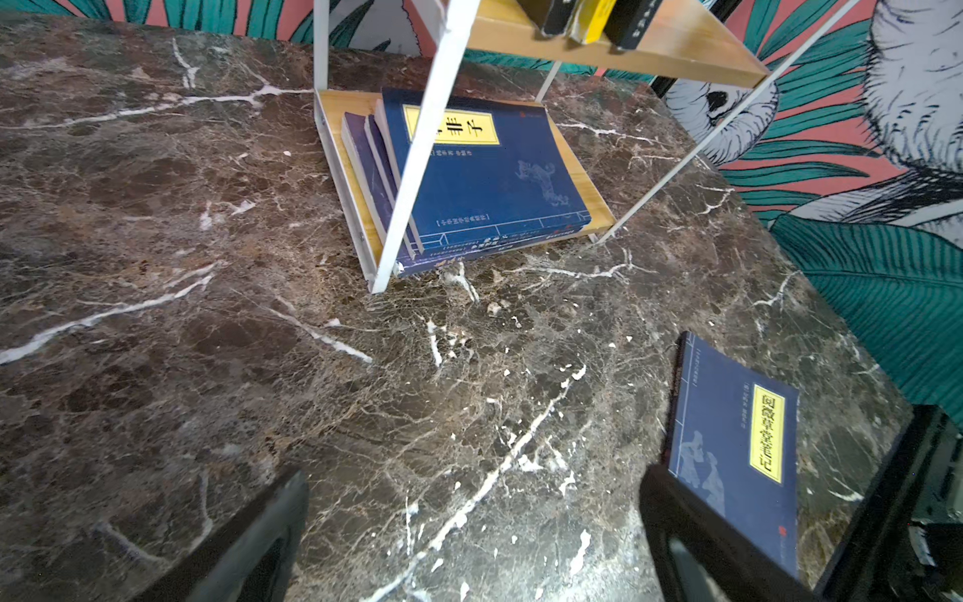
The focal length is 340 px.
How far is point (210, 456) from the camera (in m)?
0.207
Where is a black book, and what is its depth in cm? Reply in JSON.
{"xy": [627, 32], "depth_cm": 16.4}
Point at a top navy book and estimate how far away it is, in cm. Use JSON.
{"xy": [496, 193], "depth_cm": 30.1}
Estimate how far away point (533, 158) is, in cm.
33.7
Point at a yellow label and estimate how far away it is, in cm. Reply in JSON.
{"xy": [767, 402], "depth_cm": 37.4}
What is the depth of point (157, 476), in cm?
19.5
